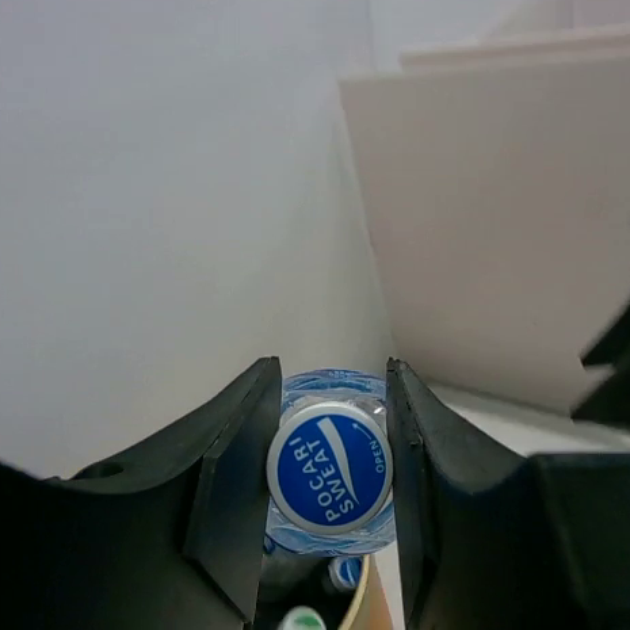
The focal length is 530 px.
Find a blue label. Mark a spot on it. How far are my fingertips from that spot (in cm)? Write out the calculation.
Where the fingertips would meet: at (329, 371), depth ≈ 14.9 cm
Blue label: at (331, 470), depth ≈ 12.5 cm
Forward = object depth − fingertip depth = 12.5 − 14.9 = -2.4 cm
Right of the fingertips ≈ 0.2 cm
Down from the fingertips ≈ 2.0 cm
Total distance = √(forward² + right² + down²) = √((-2.4)² + 0.2² + 2.0²) = 3.1 cm
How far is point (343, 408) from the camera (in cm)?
12.5
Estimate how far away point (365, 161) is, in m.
0.845
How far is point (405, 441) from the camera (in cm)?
9.4
